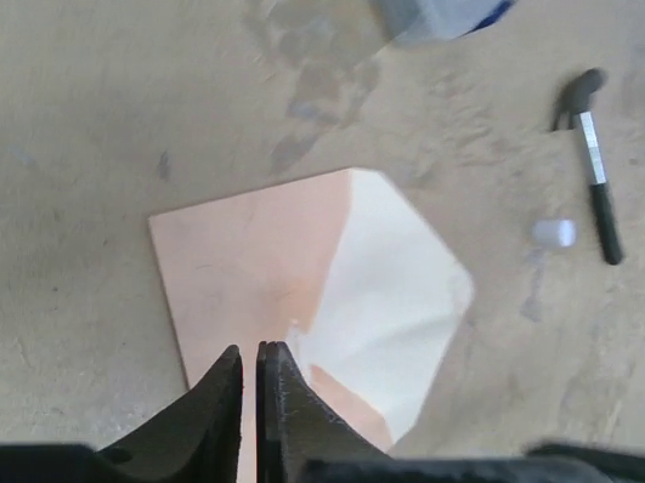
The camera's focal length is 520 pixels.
How far into the scene is the surface at (497, 310), counting from the camera?
1) 0.62 metres
2) 0.22 metres
3) 0.37 metres
3)
Roughly how much farther back than the surface at (284, 259) is the small white cap near (554, 232)?
1) 0.14 metres
2) 0.30 metres
1)
How far from the camera would you say the surface at (204, 16) is?
1) 0.22 metres
2) 0.12 metres
1)
What is the direct line distance between the small white cap near (554, 232) and the black pen near (595, 169)?
1) 0.02 metres
2) 0.09 metres
3) 0.05 metres
4) 0.03 metres
2)
In this picture, how far from the camera is the black pen near (595, 169)?
1) 0.44 metres
2) 0.26 metres
1)
